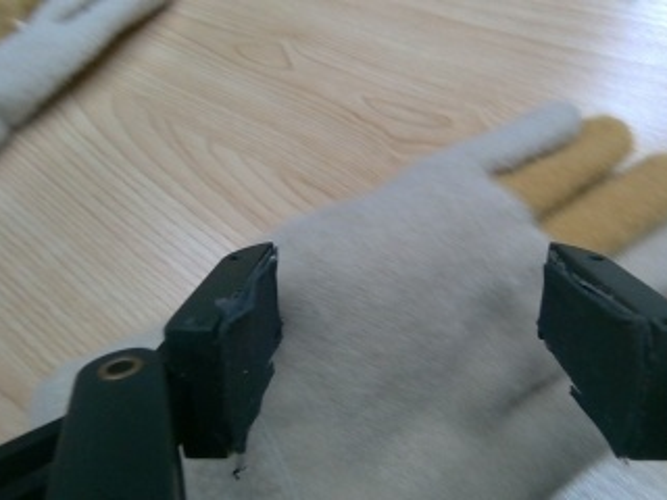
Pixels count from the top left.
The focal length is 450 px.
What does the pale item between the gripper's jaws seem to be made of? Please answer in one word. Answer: Fabric
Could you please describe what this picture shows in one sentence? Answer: A dark two-jawed gripper is positioned over a pale grey fabric glove with some tan fingers, lying on a light wood-grain surface, with part of another similar fabric item in the top-left corner.
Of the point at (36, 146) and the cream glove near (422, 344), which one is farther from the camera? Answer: point at (36, 146)
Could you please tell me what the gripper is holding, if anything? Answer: The gripper's jaws are open and don't appear to be gripping anything, though they are right over a pale glove.
